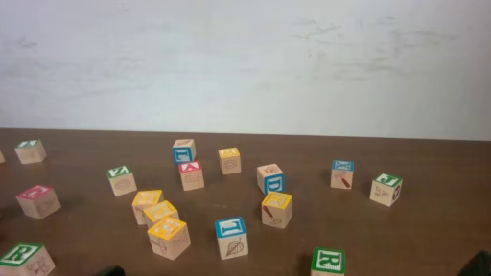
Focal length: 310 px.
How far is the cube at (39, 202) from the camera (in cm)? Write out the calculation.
Physical span: about 4.1 cm
Opposite edges: (31, 187), (46, 215)
Apparent span = sqrt((46 - 31)^2 + (215 - 187)^2) = 32 px
Distance = focal length * physical span / apparent span = 310 * 4.1 / 32 = 39.7 cm
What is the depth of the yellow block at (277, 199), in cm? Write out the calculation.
Physical span: about 3.2 cm
Opposite edges: (265, 197), (290, 202)
Apparent span = sqrt((290 - 265)^2 + (202 - 197)^2) = 25 px
Distance = focal length * physical span / apparent span = 310 * 3.2 / 25 = 39.7 cm
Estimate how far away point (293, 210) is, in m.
0.42
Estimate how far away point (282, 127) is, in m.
0.64
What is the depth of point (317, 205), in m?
0.43
